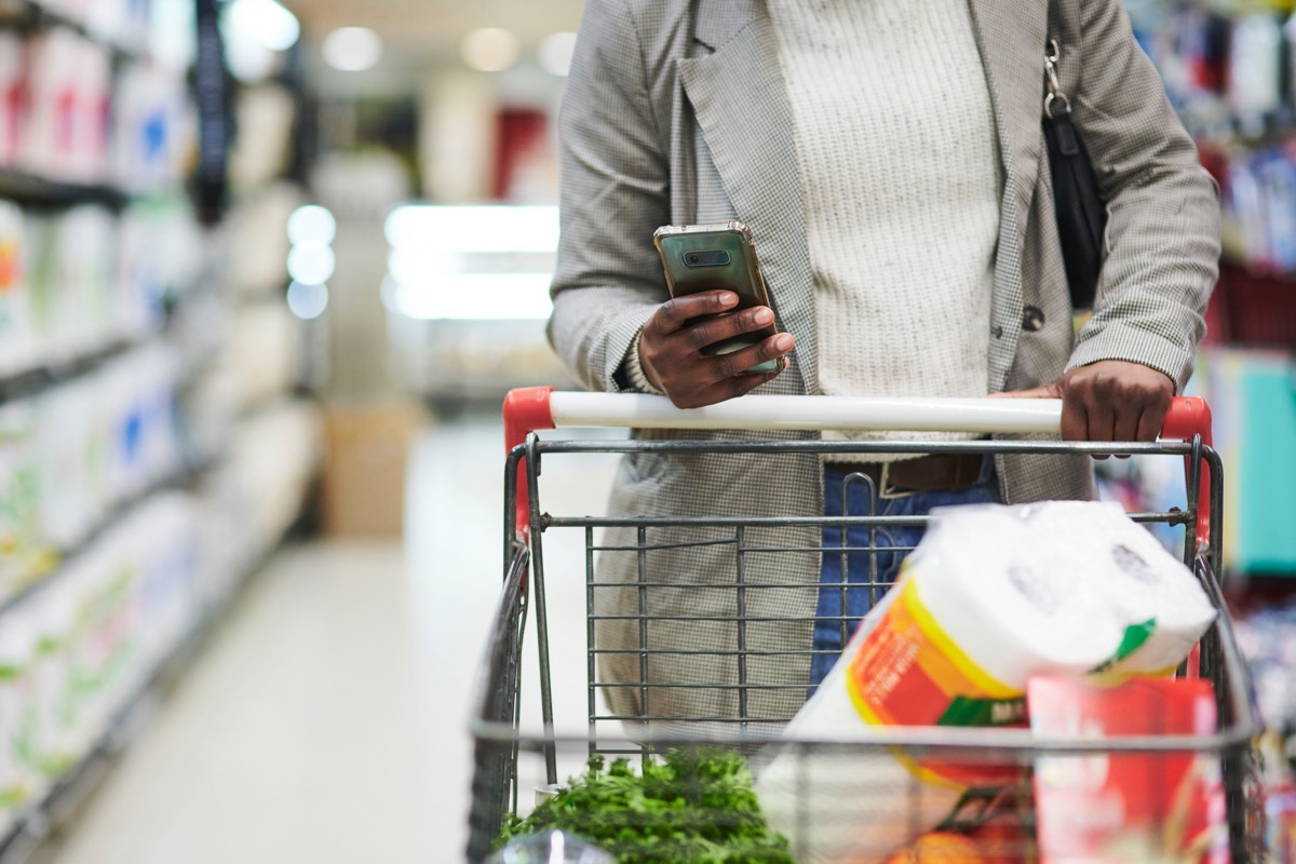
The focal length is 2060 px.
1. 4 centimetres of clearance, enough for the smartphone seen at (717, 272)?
No
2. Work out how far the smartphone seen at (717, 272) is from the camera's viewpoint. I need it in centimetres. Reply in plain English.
The distance from the camera to the smartphone seen at (717, 272) is 154.8 centimetres.
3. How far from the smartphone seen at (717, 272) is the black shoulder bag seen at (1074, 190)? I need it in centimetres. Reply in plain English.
The estimated distance from the smartphone seen at (717, 272) to the black shoulder bag seen at (1074, 190) is 50.8 centimetres.
